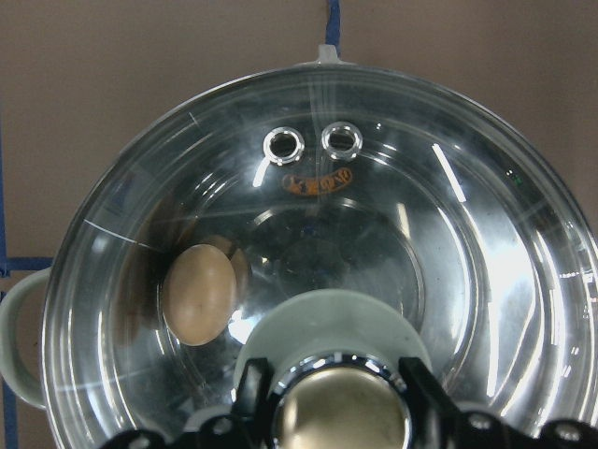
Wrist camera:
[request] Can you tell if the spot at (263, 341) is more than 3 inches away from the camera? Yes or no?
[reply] yes
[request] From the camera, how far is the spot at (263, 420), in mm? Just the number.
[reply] 132
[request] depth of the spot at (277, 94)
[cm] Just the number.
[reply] 20.3
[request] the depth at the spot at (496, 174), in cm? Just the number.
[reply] 20.8
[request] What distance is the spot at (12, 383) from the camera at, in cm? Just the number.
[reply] 19.8
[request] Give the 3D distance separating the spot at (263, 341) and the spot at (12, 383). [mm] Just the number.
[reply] 130
